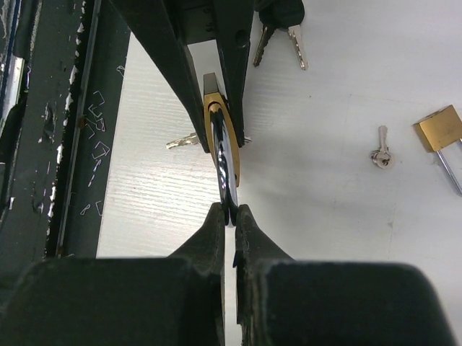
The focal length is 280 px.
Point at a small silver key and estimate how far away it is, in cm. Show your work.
Pixel: (294, 30)
Edges: (293, 26), (302, 68)
Apparent size = sqrt((302 - 293)^2 + (68 - 26)^2) = 43 px
Real size ≈ 3.5 cm
Distance = focal length * real size / apparent size = 280 * 3.5 / 43 = 22.8 cm
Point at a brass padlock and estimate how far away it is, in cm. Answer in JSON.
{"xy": [438, 130], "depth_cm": 21.2}
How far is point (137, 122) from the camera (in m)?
0.241
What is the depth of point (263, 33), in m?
0.231
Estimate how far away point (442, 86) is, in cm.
22.4
